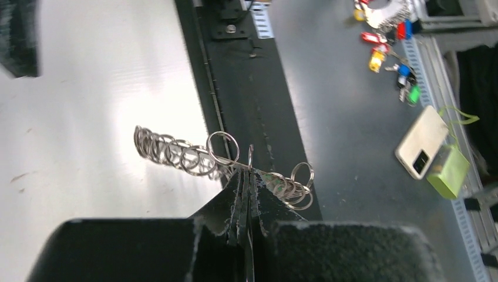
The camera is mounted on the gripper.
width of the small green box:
76 mm.
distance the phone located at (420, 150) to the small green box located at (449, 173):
78 mm.
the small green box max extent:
108 mm.
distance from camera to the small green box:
524 mm.
